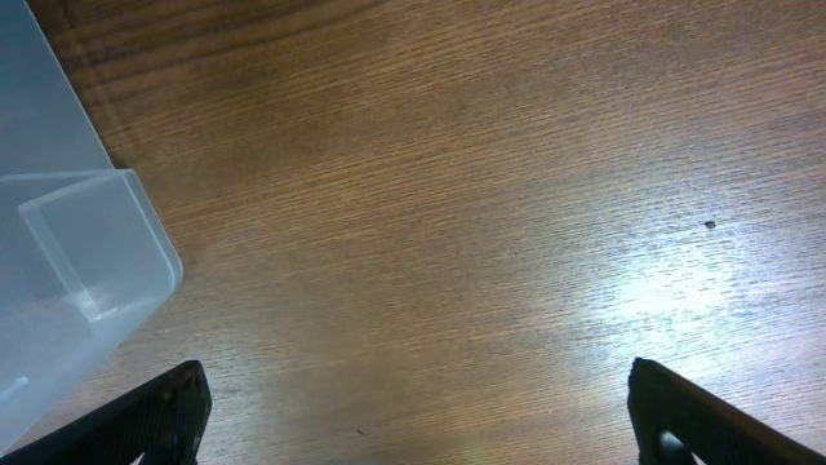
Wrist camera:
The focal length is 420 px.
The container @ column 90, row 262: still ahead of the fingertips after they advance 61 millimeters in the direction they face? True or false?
true
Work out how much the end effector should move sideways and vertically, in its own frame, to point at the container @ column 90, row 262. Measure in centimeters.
left: 19 centimeters, down: 5 centimeters
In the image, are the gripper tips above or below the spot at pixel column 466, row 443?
above
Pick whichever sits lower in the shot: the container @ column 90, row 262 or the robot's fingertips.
the robot's fingertips
